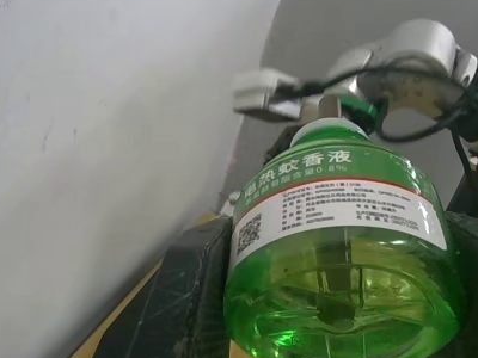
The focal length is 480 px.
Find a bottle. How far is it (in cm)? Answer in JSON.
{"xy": [343, 288], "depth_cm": 7.6}
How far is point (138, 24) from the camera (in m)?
0.290
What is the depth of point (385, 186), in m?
0.080
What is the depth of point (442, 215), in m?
0.087
